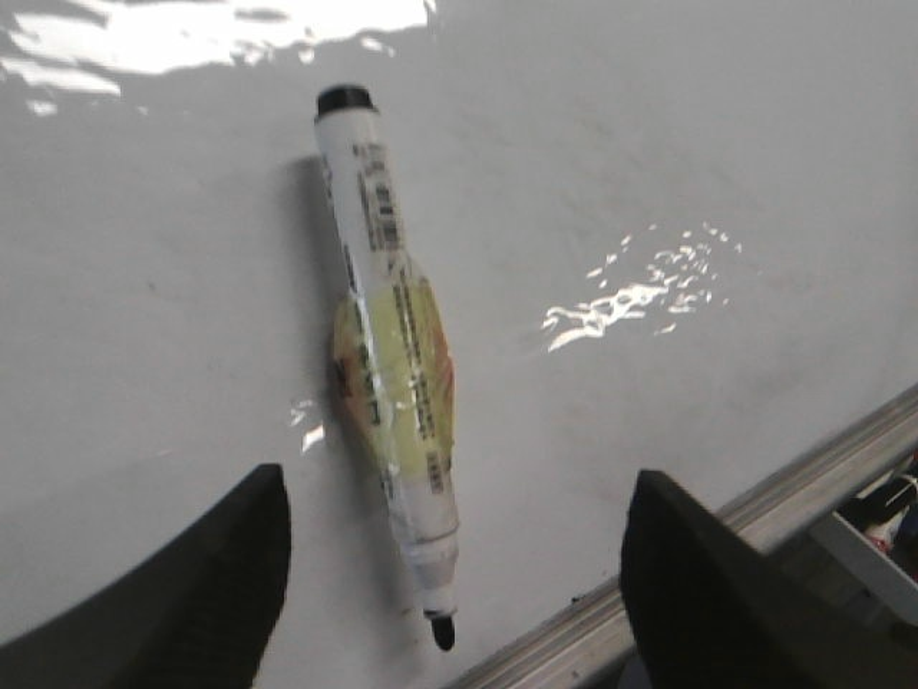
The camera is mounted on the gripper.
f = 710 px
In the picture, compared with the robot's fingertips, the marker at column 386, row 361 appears higher.
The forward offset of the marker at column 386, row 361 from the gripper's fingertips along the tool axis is 41 mm.
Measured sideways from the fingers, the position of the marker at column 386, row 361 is 15 mm left.
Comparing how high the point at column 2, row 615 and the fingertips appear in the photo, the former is lower.
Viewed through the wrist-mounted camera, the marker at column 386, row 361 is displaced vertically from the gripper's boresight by 10 mm up.
